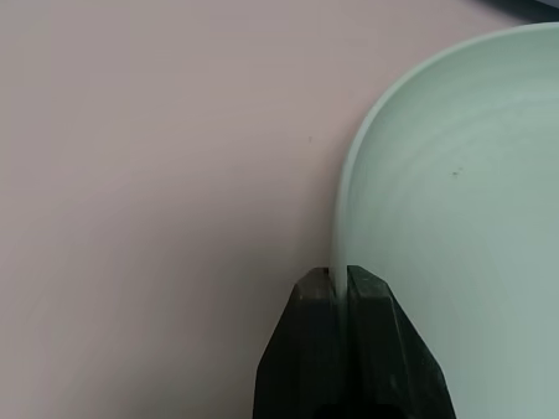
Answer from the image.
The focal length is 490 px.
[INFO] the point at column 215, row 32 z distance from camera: 17.7 cm
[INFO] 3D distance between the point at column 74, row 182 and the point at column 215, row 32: 7.2 cm
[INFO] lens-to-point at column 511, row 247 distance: 13.1 cm
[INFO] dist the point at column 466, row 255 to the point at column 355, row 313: 5.1 cm
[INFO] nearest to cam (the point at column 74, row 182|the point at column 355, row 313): the point at column 355, row 313
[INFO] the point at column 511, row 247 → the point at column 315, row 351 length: 7.5 cm
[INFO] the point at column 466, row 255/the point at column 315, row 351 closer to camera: the point at column 315, row 351
